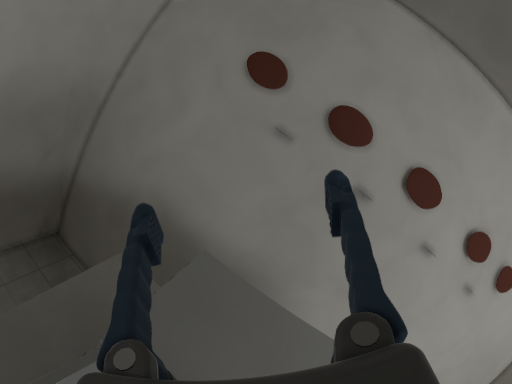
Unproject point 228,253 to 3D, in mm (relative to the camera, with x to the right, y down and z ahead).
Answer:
(-137, 306, 1210)

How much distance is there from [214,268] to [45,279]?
138.1cm

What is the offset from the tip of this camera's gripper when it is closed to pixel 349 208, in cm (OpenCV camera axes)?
(6.3, -0.1, -4.5)

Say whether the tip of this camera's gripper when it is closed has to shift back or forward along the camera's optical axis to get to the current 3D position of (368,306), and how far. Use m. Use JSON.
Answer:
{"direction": "back", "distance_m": 0.104}

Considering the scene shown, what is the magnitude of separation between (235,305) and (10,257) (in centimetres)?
161.4

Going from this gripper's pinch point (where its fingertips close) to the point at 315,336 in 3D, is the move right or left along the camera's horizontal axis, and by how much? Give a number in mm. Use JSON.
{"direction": "right", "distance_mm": 182}

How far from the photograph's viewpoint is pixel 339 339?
0.061 meters

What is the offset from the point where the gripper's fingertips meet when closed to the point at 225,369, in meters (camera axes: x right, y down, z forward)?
(-0.044, 0.311, 0.194)

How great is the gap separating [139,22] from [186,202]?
1058 millimetres

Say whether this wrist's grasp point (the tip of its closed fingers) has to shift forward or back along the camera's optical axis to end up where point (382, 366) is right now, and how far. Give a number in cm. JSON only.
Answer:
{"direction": "back", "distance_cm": 13.4}

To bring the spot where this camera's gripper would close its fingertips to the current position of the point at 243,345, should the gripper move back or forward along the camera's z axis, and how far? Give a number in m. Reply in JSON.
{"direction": "forward", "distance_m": 0.275}

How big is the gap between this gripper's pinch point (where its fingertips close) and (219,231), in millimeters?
1058

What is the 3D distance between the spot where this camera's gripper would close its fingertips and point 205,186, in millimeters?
1040

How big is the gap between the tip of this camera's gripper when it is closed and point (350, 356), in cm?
13.2

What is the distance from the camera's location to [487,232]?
91.4cm

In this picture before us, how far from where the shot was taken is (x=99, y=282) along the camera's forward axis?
72.0 cm

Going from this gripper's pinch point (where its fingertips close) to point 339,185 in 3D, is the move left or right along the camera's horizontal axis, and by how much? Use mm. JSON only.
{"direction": "right", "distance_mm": 64}

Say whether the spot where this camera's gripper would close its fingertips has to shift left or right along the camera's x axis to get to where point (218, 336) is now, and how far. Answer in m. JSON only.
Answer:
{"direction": "left", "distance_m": 0.063}

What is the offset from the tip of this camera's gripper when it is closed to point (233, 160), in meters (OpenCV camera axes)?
(-0.093, -0.156, 0.968)

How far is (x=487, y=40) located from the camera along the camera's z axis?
0.613 m
